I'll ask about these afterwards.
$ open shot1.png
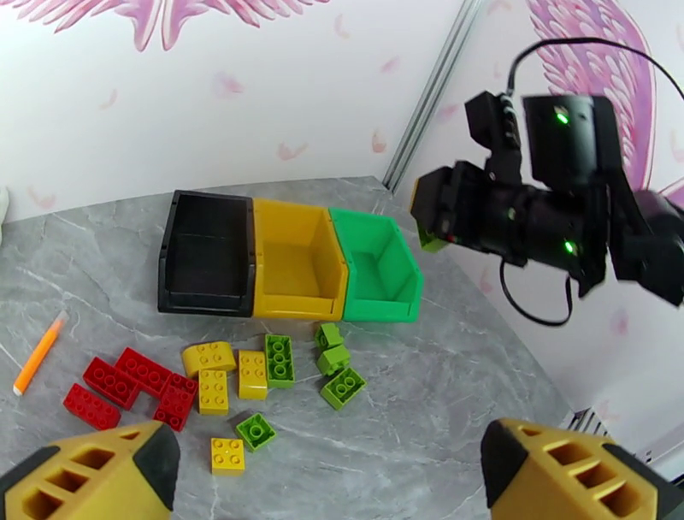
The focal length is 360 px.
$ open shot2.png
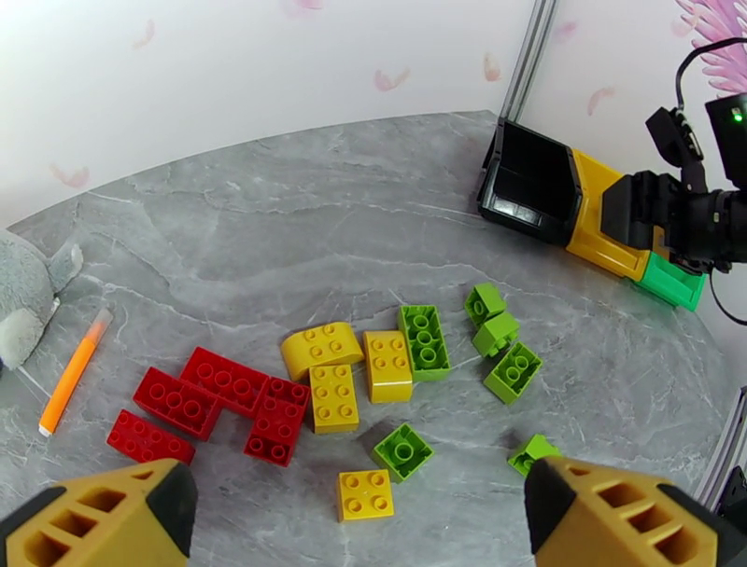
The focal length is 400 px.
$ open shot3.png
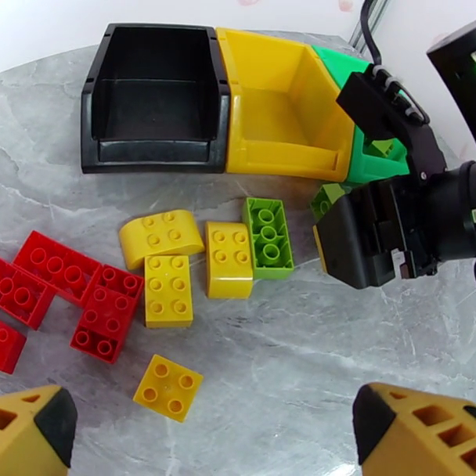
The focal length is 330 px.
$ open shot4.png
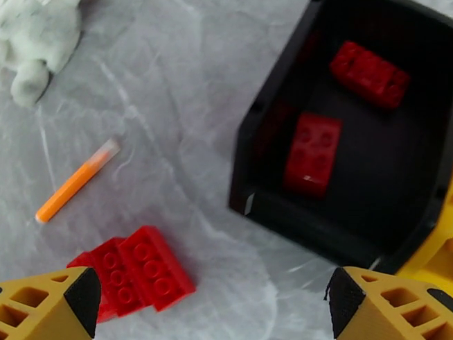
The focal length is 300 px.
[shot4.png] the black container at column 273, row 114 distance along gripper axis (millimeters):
97
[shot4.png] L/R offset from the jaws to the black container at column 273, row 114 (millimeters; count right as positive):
+34
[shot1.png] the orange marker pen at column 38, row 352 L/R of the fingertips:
left
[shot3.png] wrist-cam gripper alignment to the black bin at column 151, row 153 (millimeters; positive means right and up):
(-53, +32)
